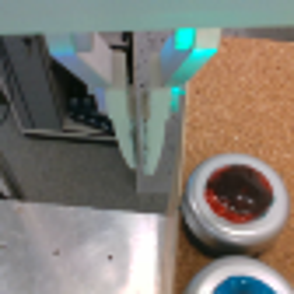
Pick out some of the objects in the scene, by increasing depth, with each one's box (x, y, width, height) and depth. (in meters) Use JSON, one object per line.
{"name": "silver jar with red top", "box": [182, 154, 108, 98], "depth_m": 0.231}
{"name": "metal plate", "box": [0, 200, 164, 94], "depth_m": 0.711}

